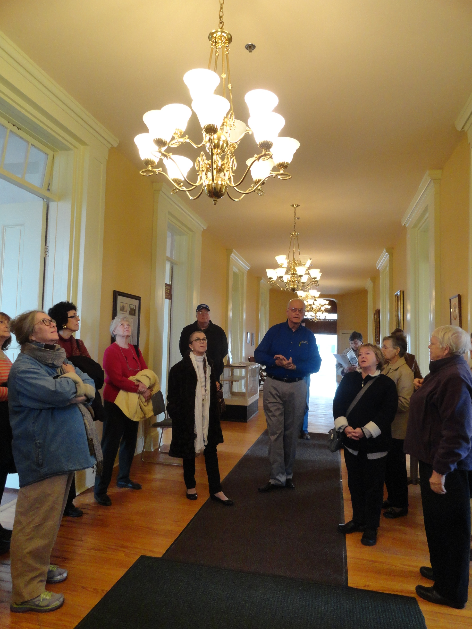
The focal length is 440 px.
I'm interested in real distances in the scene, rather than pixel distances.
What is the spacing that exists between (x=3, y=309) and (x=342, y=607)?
3523 millimetres

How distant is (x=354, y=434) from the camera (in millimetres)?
3027

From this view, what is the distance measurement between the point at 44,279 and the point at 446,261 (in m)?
4.09

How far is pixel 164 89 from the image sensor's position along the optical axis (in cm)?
355

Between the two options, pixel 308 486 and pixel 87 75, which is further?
pixel 308 486

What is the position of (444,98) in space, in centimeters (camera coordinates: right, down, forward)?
(172, -178, 360)

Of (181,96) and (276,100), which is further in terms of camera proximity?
(181,96)

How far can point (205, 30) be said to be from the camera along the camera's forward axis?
2873 millimetres

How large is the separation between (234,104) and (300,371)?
242 cm

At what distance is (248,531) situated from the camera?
10.7 feet

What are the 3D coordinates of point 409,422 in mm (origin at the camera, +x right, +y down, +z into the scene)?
(1015, 630, 2549)

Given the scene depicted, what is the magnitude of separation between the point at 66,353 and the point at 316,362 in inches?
89.4

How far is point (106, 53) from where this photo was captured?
3117 millimetres

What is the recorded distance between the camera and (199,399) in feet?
12.2

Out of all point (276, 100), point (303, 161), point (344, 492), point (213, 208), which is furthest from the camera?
point (213, 208)

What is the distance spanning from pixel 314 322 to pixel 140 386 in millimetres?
15159

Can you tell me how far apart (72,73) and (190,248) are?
12.6ft

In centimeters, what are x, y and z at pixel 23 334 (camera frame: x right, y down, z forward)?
(-111, 10, 228)

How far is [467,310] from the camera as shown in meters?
3.89

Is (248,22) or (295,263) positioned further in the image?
(295,263)

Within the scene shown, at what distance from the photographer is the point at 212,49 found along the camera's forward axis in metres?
2.91

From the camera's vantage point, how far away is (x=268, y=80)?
3377mm

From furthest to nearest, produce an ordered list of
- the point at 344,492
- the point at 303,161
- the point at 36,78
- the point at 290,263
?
the point at 290,263 → the point at 303,161 → the point at 344,492 → the point at 36,78
